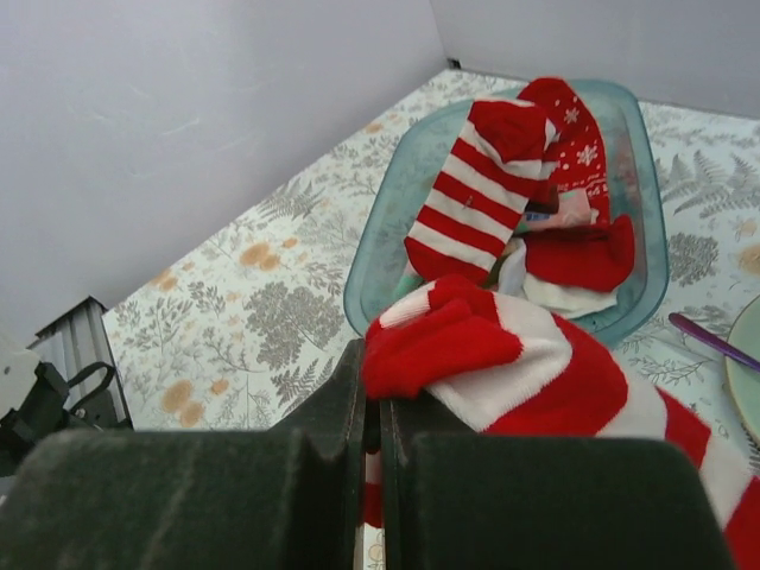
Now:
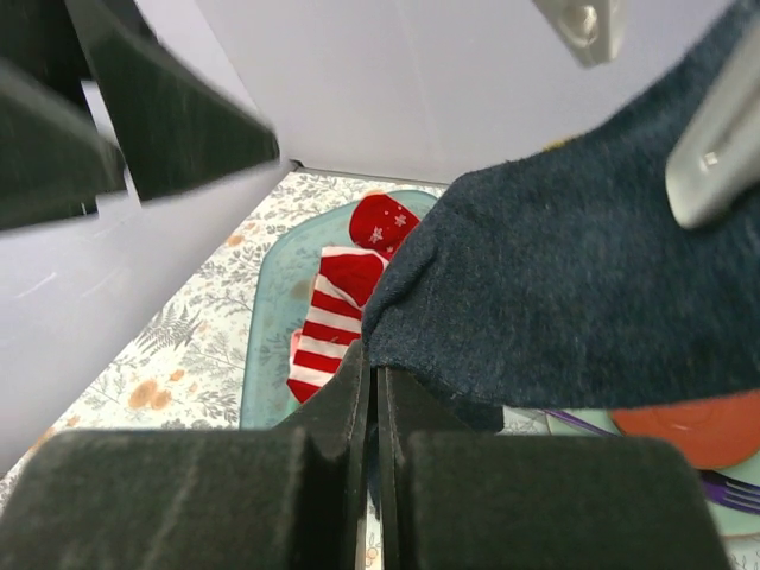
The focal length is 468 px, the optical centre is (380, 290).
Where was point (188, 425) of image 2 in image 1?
[290, 290]
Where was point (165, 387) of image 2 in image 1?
[276, 252]
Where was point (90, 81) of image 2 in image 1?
out of view
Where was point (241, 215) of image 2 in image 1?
[385, 105]
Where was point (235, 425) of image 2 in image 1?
[337, 299]
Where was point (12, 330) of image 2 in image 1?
[153, 165]
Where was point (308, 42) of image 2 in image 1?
out of view
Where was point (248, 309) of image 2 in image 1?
[373, 193]
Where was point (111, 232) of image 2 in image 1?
[255, 90]
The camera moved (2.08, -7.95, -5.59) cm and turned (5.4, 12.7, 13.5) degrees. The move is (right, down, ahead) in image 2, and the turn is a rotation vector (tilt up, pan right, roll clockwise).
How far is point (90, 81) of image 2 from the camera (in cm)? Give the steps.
In image 1: out of view, so can't triangulate
Depth by eye: about 18.6 cm
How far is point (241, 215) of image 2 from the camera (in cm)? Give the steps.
In image 1: (385, 105)
Lens distortion: small
Corrected for the turn = (385, 105) rotated by (-5.4, -12.7, -13.5) degrees = (243, 165)
Parallax in y = 165 - 215 = -50 px
Pixels from centre = 165 - 290 = -125 px
Depth = (focal length * move down - pixels from centre * move ahead) / parallax = (468 * (-7.95) - (-125) * (-5.59)) / (-50) = (-3720.6 - 698.75) / (-50) = -4419.35 / (-50) = 88.4 cm
